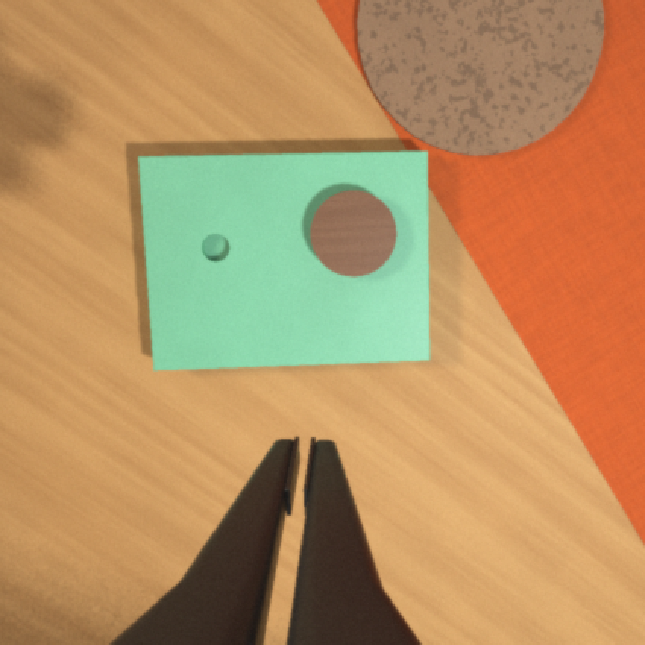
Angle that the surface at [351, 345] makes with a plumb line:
90 degrees
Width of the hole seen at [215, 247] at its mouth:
1.1 centimeters
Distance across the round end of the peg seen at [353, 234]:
3.5 centimeters
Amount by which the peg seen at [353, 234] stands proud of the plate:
0.7 centimeters
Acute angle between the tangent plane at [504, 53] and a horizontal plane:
0 degrees
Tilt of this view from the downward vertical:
12 degrees
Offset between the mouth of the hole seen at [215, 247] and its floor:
0.5 centimeters
